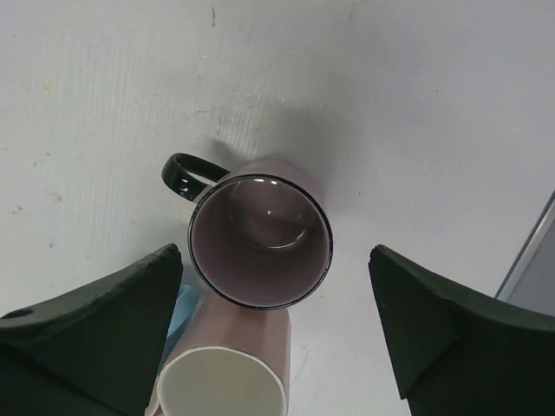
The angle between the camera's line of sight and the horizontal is 73°.
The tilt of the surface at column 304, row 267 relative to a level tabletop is 89°.
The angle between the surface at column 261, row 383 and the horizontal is 7°.
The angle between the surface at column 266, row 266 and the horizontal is 89°.
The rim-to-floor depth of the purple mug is 3 in.
